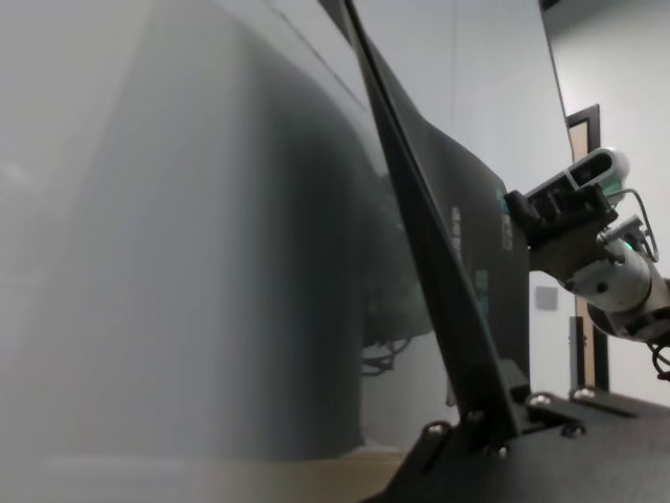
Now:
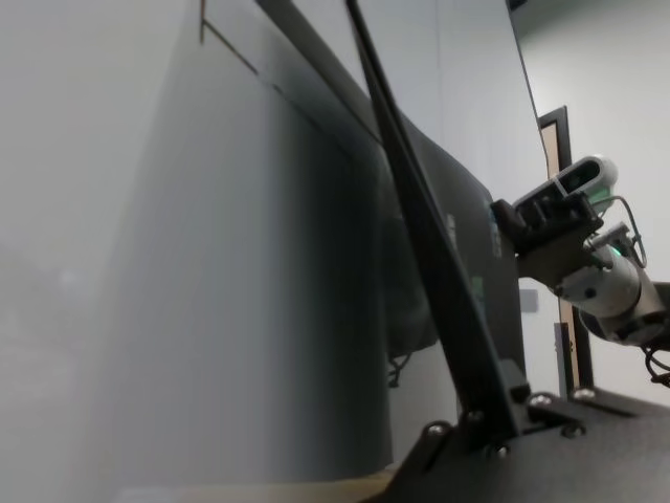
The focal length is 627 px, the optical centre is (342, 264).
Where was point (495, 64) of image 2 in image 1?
[519, 48]
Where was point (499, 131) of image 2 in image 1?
[520, 113]
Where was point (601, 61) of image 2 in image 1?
[634, 61]
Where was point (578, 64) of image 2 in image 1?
[611, 63]
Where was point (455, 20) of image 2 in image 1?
out of view
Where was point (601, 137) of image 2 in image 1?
[630, 138]
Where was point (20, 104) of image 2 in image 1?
out of view
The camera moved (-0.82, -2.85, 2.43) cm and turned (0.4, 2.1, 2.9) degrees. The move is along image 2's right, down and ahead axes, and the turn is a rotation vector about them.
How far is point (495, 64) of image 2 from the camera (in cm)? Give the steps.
Match in image 1: (519, 48)
Lens distortion: small
Corrected for the turn = (519, 48) rotated by (-0.4, -2.1, -2.9) degrees = (483, 47)
Disparity in y = 47 - 64 = -17 px
Pixels from centre = 47 - 264 = -217 px
Depth = (focal length * move down - pixels from centre * move ahead) / disparity = (627 * (-2.85) - (-217) * 2.43) / (-17) = (-1786.95 - (-527.31)) / (-17) = -1259.64 / (-17) = 74.1 cm
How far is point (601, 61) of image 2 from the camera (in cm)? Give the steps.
Match in image 1: (634, 61)
Lens distortion: small
Corrected for the turn = (634, 61) rotated by (-0.4, -2.1, -2.9) degrees = (596, 55)
Disparity in y = 55 - 61 = -6 px, too small to triangulate
Depth: about 236.8 cm
